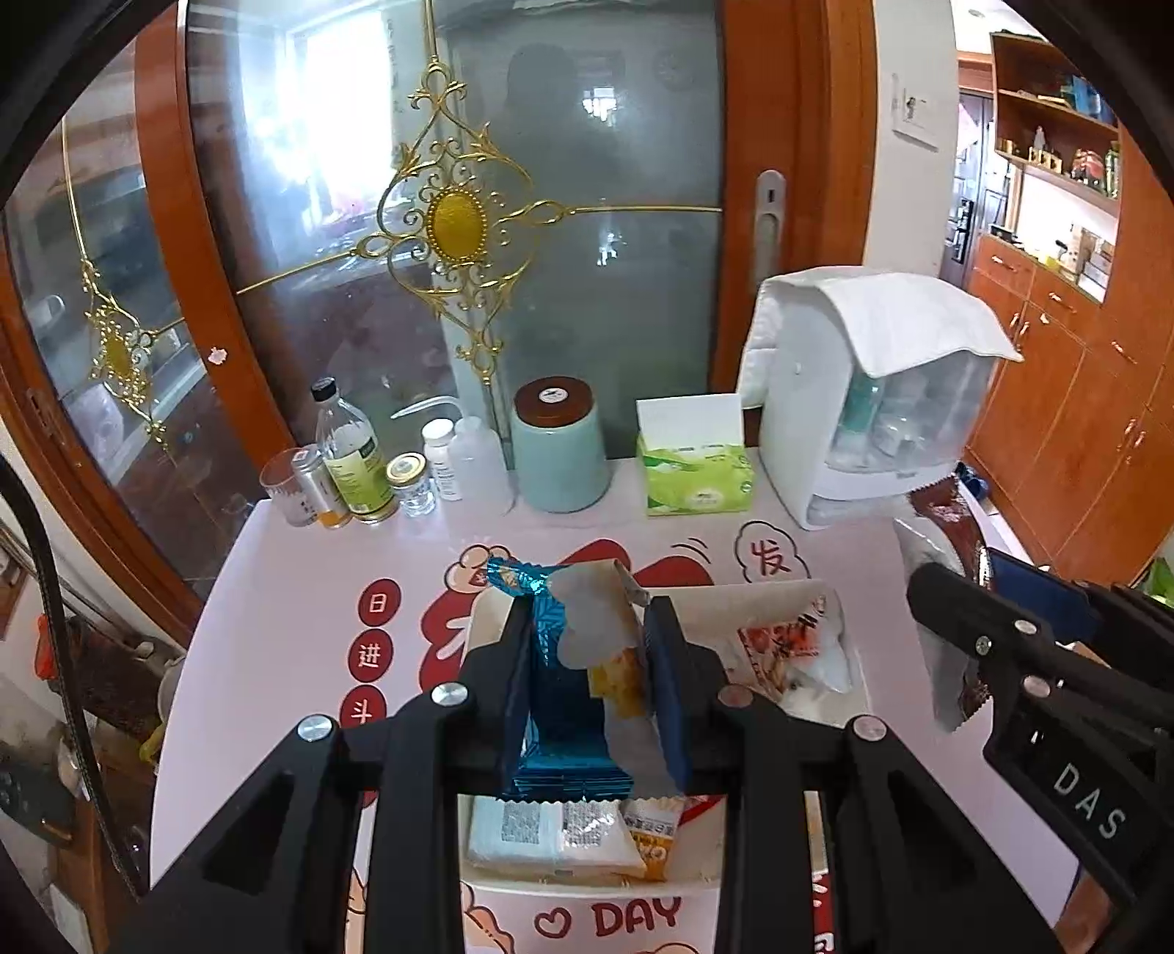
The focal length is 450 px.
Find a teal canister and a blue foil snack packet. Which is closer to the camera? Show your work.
Teal canister: at (562, 448), depth ≈ 48.2 cm
Blue foil snack packet: at (558, 705), depth ≈ 10.0 cm
Compare the depths: 10.0 < 48.2
Closer: blue foil snack packet
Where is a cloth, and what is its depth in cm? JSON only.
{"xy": [911, 321], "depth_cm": 31.1}
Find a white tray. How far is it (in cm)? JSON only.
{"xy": [855, 665], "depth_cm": 29.6}
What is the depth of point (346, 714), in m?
0.37
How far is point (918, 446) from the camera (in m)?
0.41
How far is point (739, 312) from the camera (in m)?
0.50
